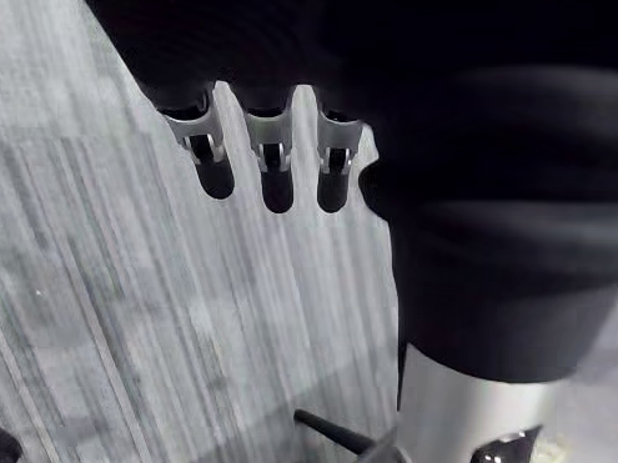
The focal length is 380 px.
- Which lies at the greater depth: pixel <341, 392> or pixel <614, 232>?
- Pixel <341, 392>
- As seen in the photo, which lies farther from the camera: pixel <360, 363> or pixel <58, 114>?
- Pixel <360, 363>
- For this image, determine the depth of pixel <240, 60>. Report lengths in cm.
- 8.2 cm
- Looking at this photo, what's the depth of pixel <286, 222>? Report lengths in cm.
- 77.6 cm
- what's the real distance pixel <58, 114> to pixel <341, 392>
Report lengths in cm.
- 74.3 cm
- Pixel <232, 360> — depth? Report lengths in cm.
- 71.2 cm
